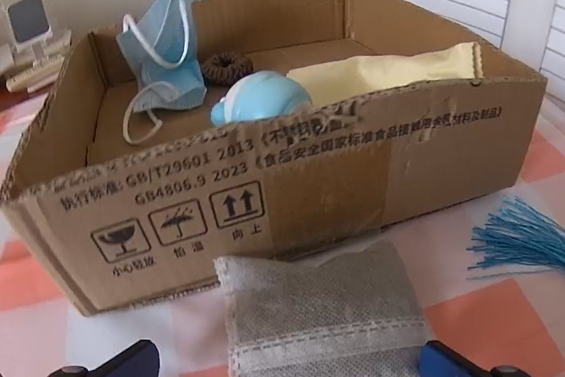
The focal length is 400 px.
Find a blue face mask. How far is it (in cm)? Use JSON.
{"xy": [166, 34], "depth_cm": 24.3}
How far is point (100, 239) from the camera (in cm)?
14.1
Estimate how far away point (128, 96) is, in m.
0.295
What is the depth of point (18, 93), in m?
0.507
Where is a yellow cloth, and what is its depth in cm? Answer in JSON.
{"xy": [331, 82], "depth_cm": 25.3}
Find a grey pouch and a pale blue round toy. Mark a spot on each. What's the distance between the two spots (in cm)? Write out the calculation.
Grey pouch: at (337, 326), depth ≈ 14.7 cm
Pale blue round toy: at (262, 94), depth ≈ 18.9 cm
Gap in the image plane ≈ 10.9 cm
Depth gap = 18.9 - 14.7 = 4.2 cm
Total distance = √(gap in the image plane² + depth gap²) = √(10.9² + 4.2²) = 11.7 cm
